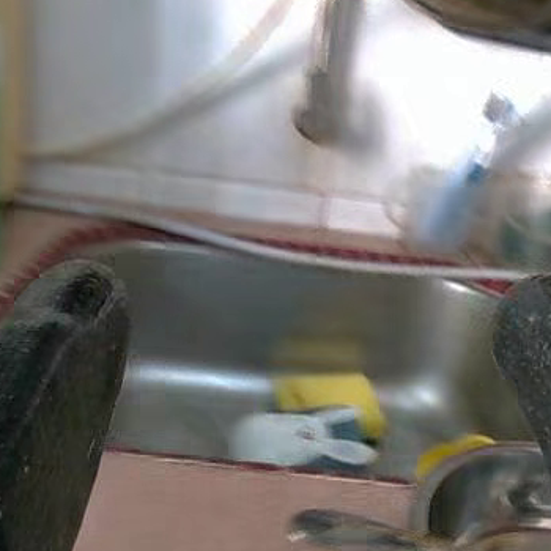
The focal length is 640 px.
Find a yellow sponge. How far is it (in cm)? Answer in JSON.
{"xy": [299, 391], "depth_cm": 60.3}
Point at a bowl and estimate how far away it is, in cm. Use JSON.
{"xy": [488, 498], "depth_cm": 25.8}
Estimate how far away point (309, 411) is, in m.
0.509
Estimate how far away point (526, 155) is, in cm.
65.9
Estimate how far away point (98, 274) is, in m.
0.095
